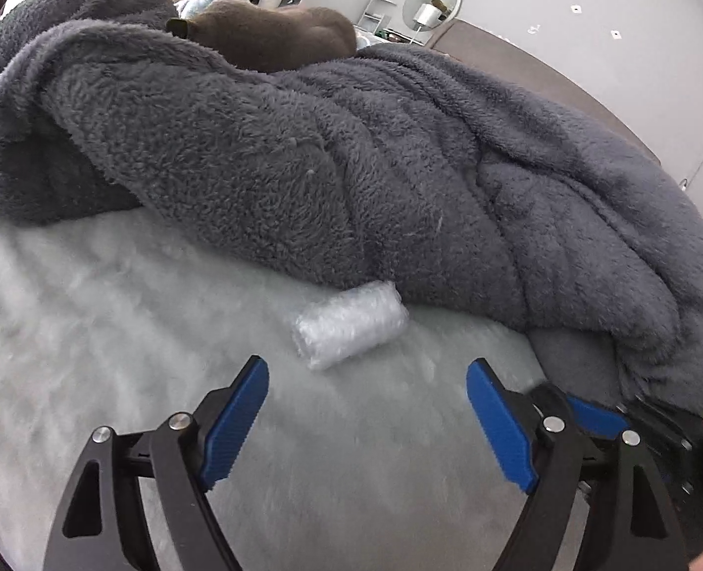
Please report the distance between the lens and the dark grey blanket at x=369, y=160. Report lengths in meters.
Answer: 0.173 m
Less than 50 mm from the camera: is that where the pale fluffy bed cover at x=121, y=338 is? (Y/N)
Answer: N
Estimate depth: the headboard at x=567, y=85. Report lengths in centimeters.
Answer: 109.8 cm
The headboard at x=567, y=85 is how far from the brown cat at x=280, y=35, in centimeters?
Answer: 177.9 cm
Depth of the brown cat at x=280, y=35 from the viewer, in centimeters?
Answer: 20.9 cm
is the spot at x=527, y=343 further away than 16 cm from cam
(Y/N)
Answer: Y
